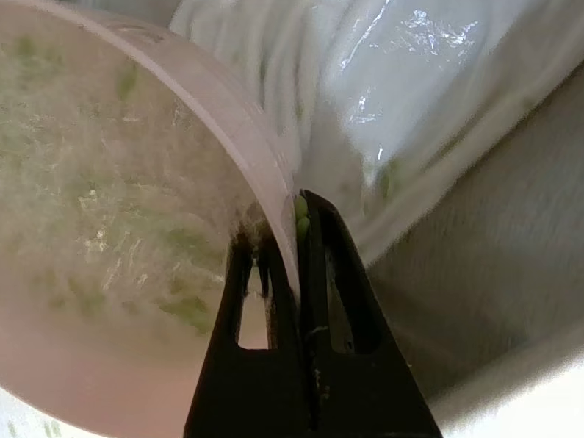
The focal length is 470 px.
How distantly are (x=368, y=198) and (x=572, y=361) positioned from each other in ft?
0.747

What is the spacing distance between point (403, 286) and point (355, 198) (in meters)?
0.086

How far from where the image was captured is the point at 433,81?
13.66 inches

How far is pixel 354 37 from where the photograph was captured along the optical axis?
0.344m

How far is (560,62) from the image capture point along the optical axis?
315 mm

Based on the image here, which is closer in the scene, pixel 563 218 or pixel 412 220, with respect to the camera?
pixel 563 218

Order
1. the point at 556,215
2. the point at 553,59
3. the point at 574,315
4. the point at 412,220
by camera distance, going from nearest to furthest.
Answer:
1. the point at 574,315
2. the point at 556,215
3. the point at 553,59
4. the point at 412,220

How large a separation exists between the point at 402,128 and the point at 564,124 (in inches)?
4.25

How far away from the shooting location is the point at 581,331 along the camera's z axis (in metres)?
0.193

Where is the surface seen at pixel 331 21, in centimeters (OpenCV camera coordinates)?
(2.7, -14.1, 34.2)

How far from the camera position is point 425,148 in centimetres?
37.0

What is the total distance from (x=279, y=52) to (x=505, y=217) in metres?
0.196

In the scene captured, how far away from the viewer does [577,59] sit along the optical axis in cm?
31.2

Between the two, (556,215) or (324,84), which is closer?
(556,215)

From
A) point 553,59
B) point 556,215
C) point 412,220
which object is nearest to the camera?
point 556,215

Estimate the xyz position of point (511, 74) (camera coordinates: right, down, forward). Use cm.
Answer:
(14.4, -9.5, 32.8)

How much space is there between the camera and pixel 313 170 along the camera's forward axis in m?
0.403

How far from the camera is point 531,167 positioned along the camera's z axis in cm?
30.1

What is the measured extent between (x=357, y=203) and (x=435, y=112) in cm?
9.7

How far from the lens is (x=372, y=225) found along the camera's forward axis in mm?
414

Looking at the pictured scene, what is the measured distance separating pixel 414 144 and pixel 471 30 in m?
0.086

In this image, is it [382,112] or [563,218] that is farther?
[382,112]

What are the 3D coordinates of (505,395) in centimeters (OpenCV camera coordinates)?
(9.2, 7.6, 21.2)
